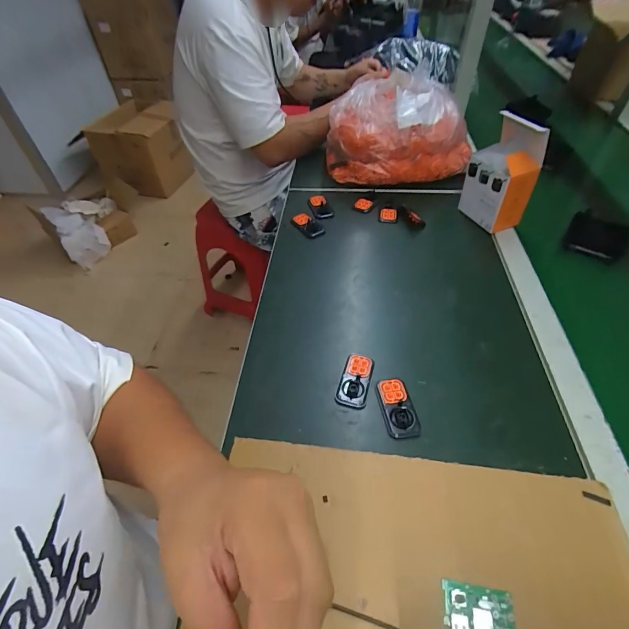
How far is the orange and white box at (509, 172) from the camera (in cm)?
60.6
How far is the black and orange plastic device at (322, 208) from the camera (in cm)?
71.3
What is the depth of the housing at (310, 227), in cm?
67.6
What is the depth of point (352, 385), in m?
0.451
